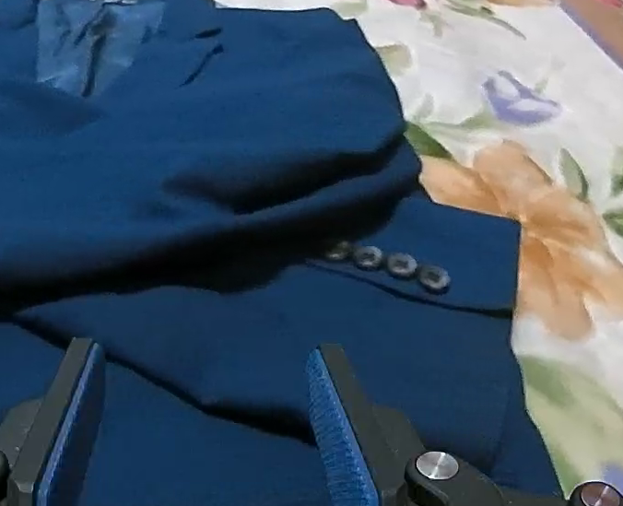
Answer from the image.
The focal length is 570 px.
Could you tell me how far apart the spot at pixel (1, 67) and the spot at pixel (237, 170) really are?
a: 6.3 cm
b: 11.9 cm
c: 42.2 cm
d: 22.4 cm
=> d: 22.4 cm
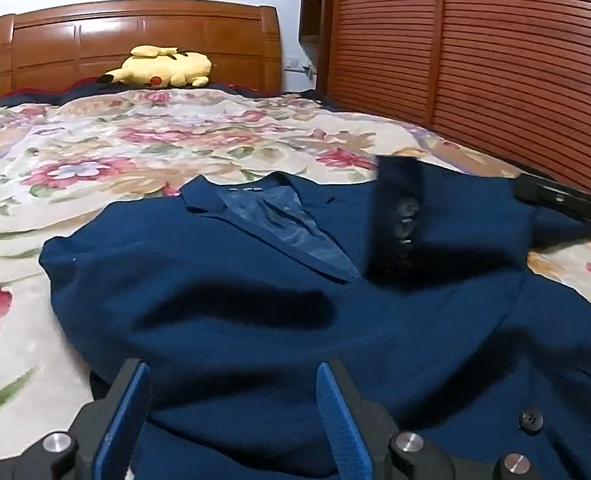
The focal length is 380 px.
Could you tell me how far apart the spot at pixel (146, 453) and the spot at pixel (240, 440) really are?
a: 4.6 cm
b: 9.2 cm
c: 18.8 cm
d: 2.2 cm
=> a: 4.6 cm
